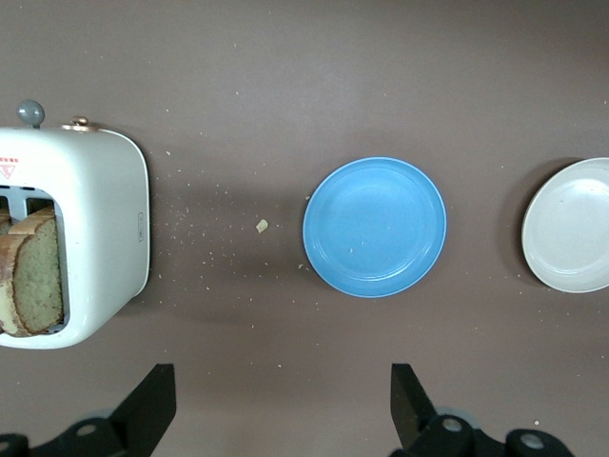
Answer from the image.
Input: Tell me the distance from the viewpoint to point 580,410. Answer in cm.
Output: In camera coordinates, point 580,410 has a depth of 62.7 centimeters.
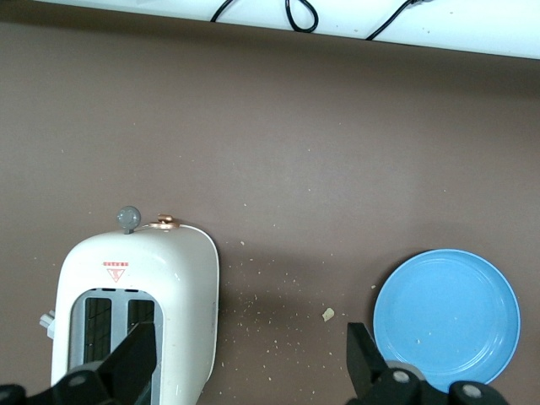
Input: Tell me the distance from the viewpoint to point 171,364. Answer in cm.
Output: In camera coordinates, point 171,364 has a depth of 30.5 centimeters.
